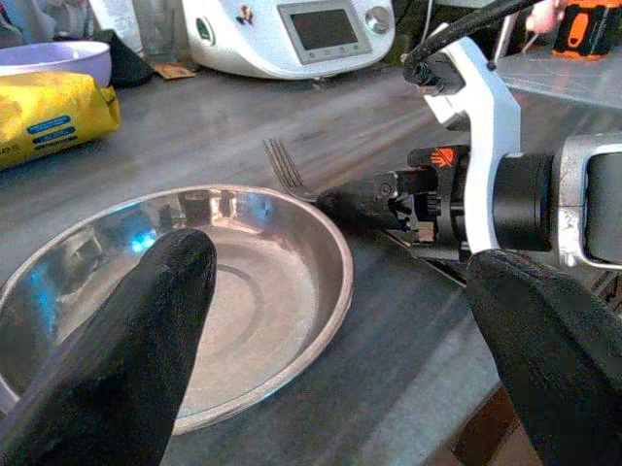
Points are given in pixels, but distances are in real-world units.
As the crow flies, the spot at pixel <597, 38> to the spot at pixel <51, 250> is 80 centimetres.
The spot at pixel <597, 38> has a depth from the camera of 64 centimetres.
In this photo, of the spot at pixel <202, 107> and the spot at pixel <51, 250>, the more distant one is the spot at pixel <202, 107>.
A straight line from the spot at pixel <93, 148> to the spot at pixel <512, 284> would be 40 centimetres long.
Ranking the spot at pixel <512, 284> and the spot at pixel <93, 148> by depth, the farther comes out as the spot at pixel <93, 148>.
